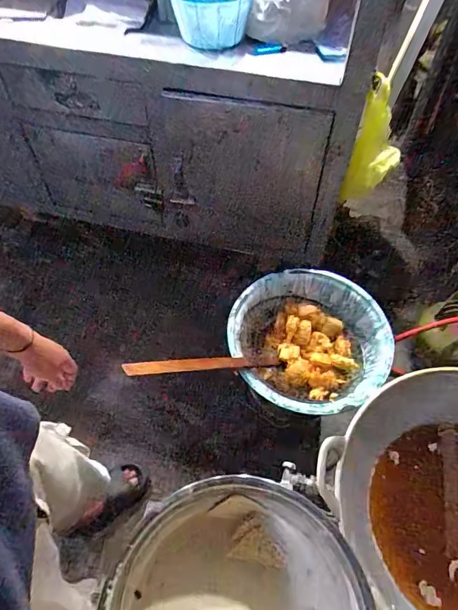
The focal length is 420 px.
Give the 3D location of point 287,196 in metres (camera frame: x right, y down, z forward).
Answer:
(0.181, -0.335, 1.292)

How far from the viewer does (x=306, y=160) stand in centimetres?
114.0

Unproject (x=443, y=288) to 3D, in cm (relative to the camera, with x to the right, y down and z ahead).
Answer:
(81.7, -6.4, 159.1)

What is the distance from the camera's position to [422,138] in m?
2.015

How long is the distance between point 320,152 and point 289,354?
1.756 ft

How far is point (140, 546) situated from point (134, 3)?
1.197 meters

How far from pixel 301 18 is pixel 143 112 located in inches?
17.59

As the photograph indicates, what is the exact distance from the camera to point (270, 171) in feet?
3.955

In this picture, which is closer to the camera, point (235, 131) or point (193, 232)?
point (235, 131)

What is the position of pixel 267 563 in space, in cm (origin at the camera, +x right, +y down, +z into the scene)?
(5.7, 38.2, 61.7)

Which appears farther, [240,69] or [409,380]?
[240,69]

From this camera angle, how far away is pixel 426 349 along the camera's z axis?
1.425 metres

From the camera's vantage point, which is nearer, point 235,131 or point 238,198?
point 235,131

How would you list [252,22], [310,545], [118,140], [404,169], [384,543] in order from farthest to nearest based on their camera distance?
[404,169] → [118,140] → [252,22] → [384,543] → [310,545]

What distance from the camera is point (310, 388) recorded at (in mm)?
1052

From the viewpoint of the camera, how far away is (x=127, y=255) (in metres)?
1.513

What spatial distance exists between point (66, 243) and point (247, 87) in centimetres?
90.1

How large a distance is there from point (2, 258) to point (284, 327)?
44.56 inches

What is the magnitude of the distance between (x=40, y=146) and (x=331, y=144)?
0.896 meters

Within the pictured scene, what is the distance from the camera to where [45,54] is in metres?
1.113

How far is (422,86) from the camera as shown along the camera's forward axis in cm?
201.2

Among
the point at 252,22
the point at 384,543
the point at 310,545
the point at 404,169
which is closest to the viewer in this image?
the point at 310,545

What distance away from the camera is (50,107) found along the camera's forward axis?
1198 millimetres
